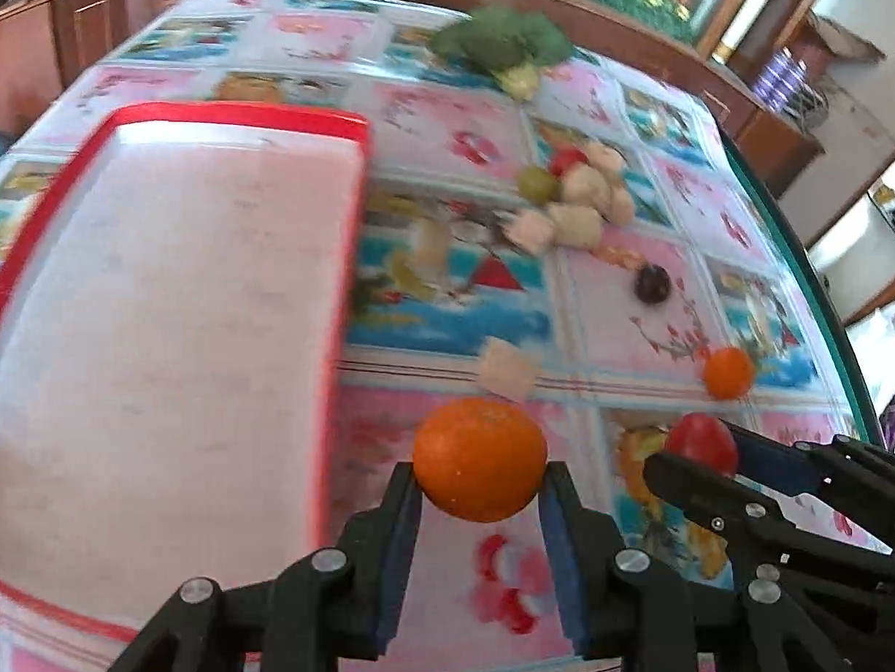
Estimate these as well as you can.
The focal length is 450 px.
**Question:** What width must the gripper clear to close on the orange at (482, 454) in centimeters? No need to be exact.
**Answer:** Width-wise, the orange at (482, 454) comes in at 3 centimetres.

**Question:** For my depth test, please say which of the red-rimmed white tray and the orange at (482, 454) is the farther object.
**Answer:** Of the pair the red-rimmed white tray and the orange at (482, 454), the one farther out is the red-rimmed white tray.

